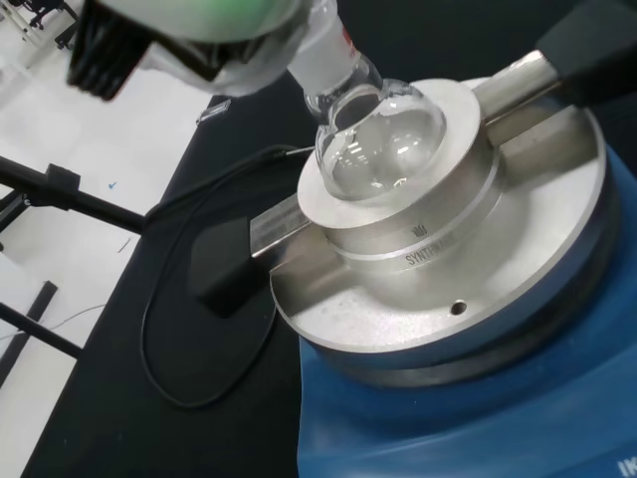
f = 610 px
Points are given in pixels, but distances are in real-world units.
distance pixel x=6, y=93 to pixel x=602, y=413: 5.217 m
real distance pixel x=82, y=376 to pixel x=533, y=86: 0.401 m
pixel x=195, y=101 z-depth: 2.733 m
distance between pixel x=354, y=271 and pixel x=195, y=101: 2.642 m
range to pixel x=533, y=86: 0.211 m
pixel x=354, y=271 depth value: 0.234 m
